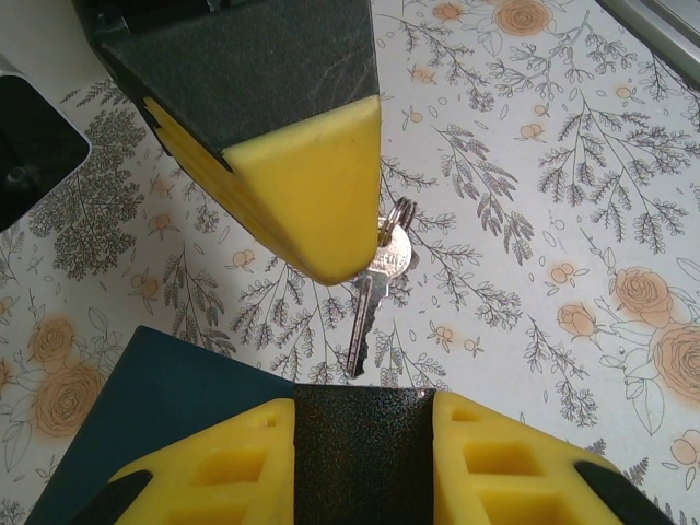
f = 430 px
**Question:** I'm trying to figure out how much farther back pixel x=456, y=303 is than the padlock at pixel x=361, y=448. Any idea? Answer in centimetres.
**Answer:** Roughly 15.2 centimetres.

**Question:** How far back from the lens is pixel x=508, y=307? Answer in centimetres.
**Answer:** Around 23.2 centimetres.

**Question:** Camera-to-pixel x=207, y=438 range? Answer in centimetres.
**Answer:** Estimated at 7.4 centimetres.

